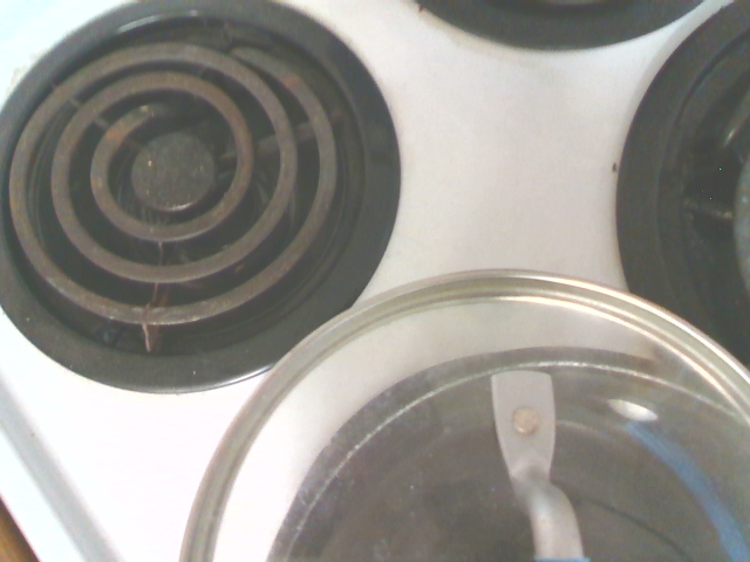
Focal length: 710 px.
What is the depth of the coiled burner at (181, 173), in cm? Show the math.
Physical size ≈ 16.7 cm
Edge pixels: (18, 128), (388, 232)
Size in the image = √((388 − 18)² + (232 − 128)²) = 384 px
Distance from the camera = focal length × physical size / size in the image = 710 × 16.7 / 384 = 30.9 cm
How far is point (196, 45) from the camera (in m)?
0.315
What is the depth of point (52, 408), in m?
0.285
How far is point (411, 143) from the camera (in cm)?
30.3
